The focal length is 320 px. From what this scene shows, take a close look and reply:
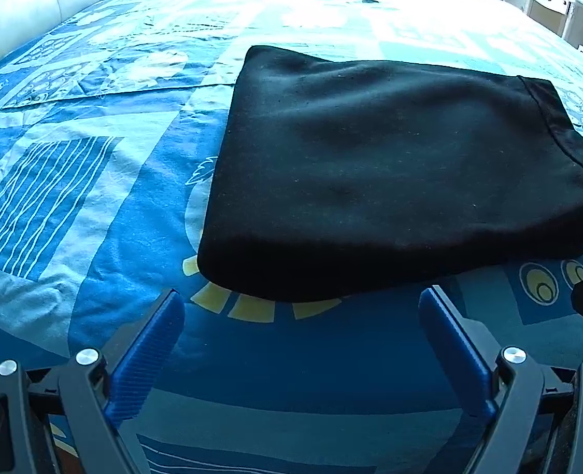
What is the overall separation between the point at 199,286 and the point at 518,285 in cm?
18.8

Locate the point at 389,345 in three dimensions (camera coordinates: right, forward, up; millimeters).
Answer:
(47, 144, -54)

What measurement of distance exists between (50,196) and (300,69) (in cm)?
23.8

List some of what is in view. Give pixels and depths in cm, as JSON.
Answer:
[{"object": "black pants", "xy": [397, 169], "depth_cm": 15.7}, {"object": "blue patterned bed sheet", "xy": [43, 191], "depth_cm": 21.3}]

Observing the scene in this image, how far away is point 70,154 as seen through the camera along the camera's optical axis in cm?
24.2

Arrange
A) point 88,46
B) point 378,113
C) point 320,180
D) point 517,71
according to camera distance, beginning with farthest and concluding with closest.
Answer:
point 88,46 → point 517,71 → point 378,113 → point 320,180

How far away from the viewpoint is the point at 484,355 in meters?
0.070

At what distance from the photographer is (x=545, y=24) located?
1.410 metres

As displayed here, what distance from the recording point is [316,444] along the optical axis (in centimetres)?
12.1

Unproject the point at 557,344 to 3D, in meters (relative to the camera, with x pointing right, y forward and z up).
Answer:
(0.155, 0.132, -0.069)

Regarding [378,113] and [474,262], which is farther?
[378,113]

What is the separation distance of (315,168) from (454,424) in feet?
0.481

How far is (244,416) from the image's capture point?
131 mm

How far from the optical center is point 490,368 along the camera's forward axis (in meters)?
0.065

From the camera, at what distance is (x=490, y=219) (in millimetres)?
137

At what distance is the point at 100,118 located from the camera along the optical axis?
0.278 m

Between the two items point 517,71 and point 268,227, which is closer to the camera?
point 268,227

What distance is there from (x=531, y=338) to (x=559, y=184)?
98 millimetres
